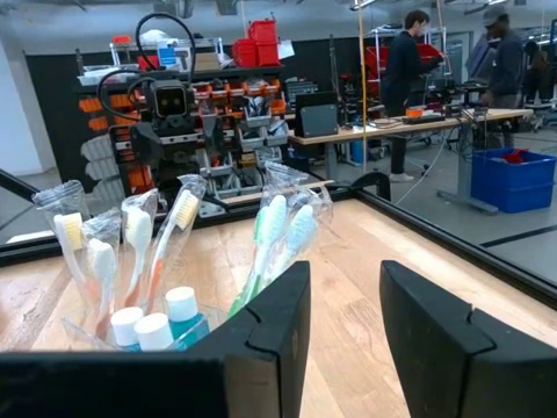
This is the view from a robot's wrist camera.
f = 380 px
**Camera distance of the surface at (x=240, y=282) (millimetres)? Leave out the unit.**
510

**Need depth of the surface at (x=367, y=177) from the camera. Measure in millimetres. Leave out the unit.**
798

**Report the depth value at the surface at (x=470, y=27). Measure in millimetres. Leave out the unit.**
4517

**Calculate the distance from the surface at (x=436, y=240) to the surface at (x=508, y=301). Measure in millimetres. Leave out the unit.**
173

